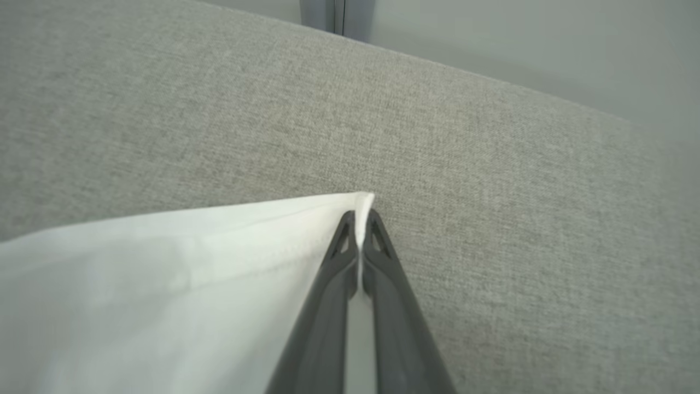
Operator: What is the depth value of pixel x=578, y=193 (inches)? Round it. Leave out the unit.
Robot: 5
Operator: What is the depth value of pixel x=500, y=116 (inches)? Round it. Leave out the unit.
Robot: 5
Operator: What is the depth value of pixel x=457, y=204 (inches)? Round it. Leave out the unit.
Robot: 4
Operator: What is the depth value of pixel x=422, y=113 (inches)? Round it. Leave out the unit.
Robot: 5
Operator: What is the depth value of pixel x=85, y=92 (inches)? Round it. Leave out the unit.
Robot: 4
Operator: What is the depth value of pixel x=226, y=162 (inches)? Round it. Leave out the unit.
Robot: 4
